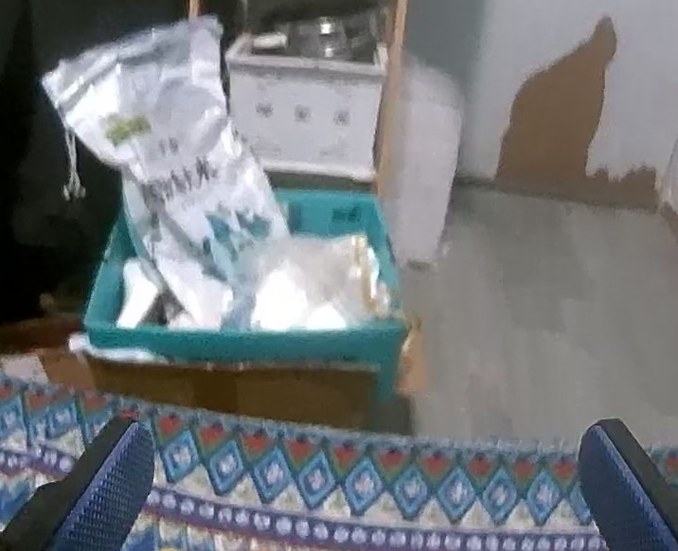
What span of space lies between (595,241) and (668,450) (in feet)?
3.910

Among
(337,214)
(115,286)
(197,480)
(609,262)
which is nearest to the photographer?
(197,480)

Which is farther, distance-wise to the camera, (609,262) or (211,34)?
(609,262)

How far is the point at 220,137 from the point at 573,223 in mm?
1222

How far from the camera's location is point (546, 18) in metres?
1.438

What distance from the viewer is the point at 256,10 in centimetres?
100.2

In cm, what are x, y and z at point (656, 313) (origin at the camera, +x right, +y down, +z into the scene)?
(77.3, 9.6, 127.6)

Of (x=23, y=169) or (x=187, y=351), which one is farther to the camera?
(x=23, y=169)

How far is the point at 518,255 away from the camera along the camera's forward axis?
144.5 centimetres

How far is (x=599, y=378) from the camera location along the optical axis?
3.570ft

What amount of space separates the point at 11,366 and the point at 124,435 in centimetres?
82.8

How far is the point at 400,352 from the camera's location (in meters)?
0.640

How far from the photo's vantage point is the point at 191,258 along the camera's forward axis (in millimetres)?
667

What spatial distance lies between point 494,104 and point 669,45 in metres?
0.579

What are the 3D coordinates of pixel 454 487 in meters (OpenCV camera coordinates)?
(0.089, 0.166, 0.430)

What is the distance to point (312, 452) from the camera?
44.6 centimetres

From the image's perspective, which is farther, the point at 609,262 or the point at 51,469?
the point at 609,262

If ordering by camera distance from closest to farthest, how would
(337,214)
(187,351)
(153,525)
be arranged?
(153,525) → (187,351) → (337,214)

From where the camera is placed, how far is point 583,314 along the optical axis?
4.132 feet

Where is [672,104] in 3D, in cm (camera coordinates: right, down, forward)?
(102.7, -53.0, 154.1)

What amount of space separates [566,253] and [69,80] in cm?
128.3

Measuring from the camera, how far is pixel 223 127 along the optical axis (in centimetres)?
71.3

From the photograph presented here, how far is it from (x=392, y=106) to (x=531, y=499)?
55.4cm
